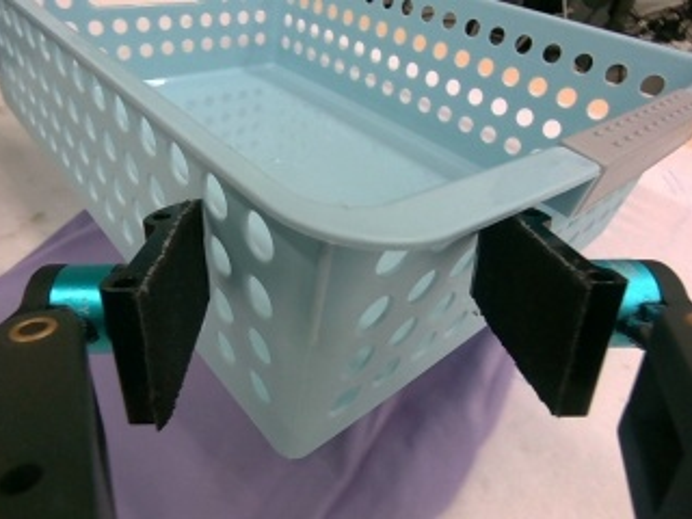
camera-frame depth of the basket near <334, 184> 245mm
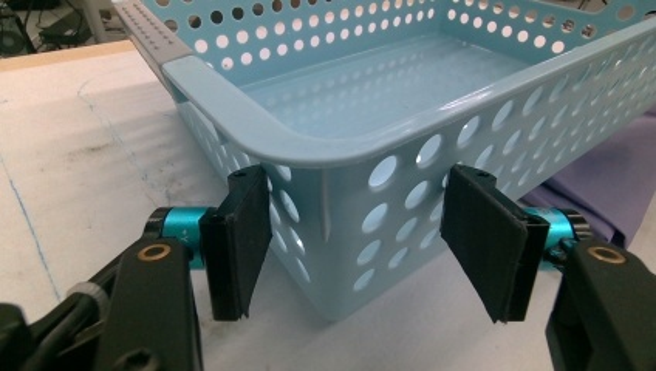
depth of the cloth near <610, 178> 229mm
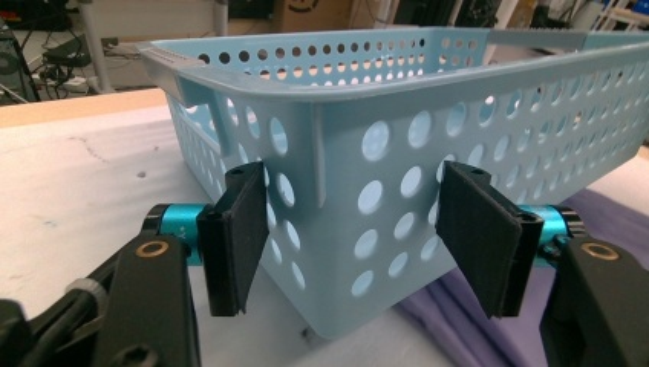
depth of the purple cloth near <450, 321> 175mm
